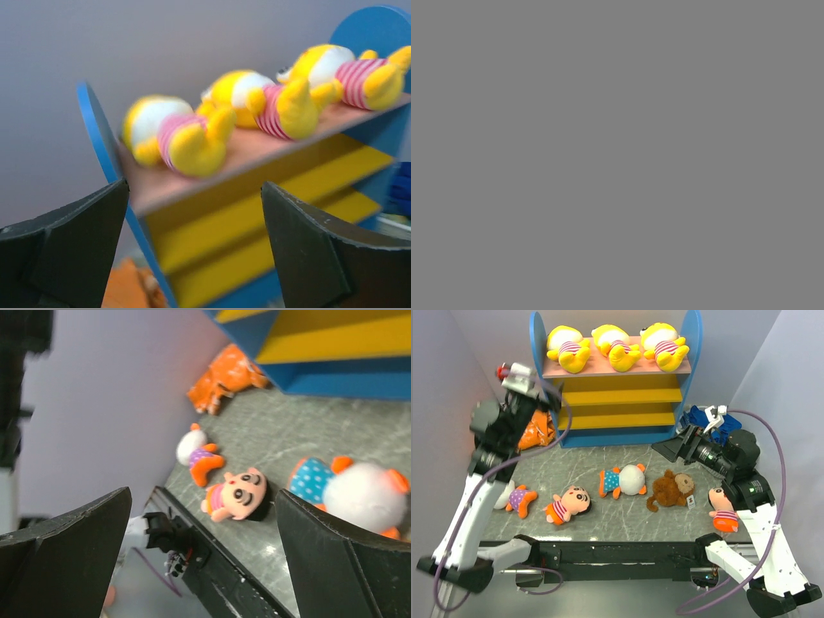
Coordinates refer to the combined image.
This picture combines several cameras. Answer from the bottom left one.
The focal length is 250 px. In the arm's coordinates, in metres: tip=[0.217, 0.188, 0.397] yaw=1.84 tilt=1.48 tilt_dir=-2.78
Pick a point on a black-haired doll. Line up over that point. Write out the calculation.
Black-haired doll: at (241, 496)
Spot straight below the gripper: (386, 572)
Gap right in the picture ≈ -0.195 m
Gap up in the picture ≈ 0.158 m
Picture right, in the arm's axes = (cos(yaw), sin(yaw)) = (cos(1.84), sin(1.84)) = (-0.266, 0.964)
Picture up, in the arm's axes = (-sin(yaw), cos(yaw)) = (-0.964, -0.266)
Move = gap right × picture right + gap up × picture up = -0.195 × (-0.266, 0.964) + 0.158 × (-0.964, -0.266) = (-0.100, -0.230) m
Goal = tip + move = (0.217, 0.188) + (-0.100, -0.230) = (0.117, -0.042) m
Distance to move = √((-0.100)² + (-0.230)²) = 0.251 m
Lined up before the move (within 0.02 m)? 0.251 ≥ 0.02, so no
